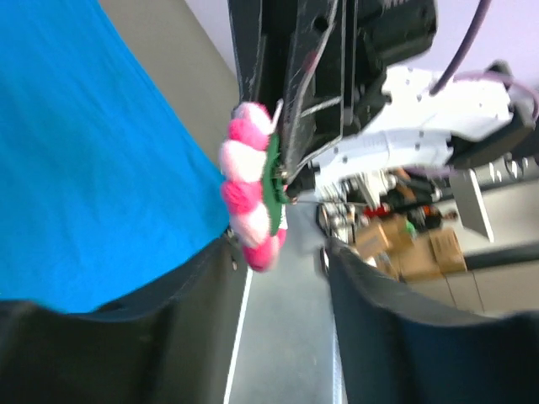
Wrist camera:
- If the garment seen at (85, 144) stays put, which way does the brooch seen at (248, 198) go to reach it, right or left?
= left
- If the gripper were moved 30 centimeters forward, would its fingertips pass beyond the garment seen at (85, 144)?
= Yes
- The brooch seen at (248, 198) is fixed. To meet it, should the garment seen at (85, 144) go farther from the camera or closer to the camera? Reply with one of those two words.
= closer
